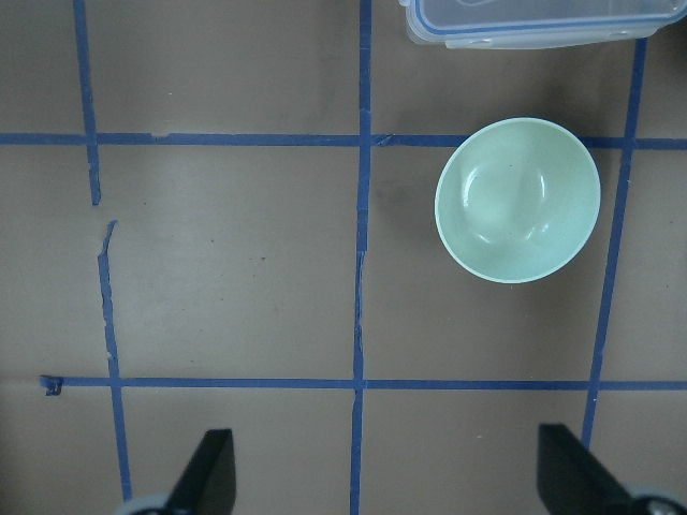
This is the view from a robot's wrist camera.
Seen from the wrist camera, the green bowl at x=517, y=202 is offset from the fingertips by 14.6 centimeters right.
The axial distance from the jaws to the green bowl at x=517, y=202 is 30.8 centimeters.
